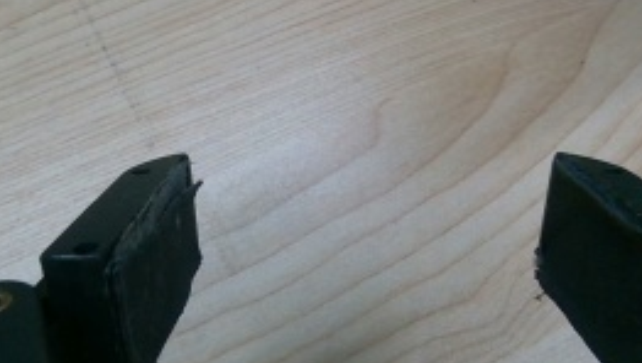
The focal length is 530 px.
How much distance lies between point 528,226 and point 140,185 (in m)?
0.113

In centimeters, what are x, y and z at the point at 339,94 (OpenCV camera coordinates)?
(0.6, -2.8, 17.4)

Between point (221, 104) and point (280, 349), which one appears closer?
point (280, 349)

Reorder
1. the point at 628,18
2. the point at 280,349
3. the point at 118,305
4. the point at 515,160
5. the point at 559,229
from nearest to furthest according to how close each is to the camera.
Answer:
the point at 118,305 → the point at 559,229 → the point at 280,349 → the point at 515,160 → the point at 628,18

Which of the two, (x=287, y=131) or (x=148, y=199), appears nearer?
(x=148, y=199)

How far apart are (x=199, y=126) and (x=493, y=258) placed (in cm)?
9.7

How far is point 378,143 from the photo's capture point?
16.7 centimetres

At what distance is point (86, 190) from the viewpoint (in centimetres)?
15.5

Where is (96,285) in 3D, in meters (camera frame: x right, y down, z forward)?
(-0.030, 0.014, 0.071)

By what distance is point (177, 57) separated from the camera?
0.178 meters

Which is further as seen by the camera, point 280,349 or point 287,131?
point 287,131

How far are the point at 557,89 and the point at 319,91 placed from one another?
8.1 centimetres

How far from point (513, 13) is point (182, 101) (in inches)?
4.79

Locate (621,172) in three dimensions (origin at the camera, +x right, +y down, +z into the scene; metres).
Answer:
(0.053, -0.002, 0.092)

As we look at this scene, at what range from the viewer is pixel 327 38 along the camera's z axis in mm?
185

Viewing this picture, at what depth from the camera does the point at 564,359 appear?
13.9 centimetres

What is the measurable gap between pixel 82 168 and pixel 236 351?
72 millimetres

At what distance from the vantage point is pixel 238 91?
0.568ft

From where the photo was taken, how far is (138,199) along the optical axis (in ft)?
0.282

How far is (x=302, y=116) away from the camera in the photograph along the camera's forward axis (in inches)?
6.69

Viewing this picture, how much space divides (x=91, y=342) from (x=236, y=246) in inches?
3.03

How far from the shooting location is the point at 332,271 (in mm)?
148

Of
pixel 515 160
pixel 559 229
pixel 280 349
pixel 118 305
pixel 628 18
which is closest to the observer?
pixel 118 305
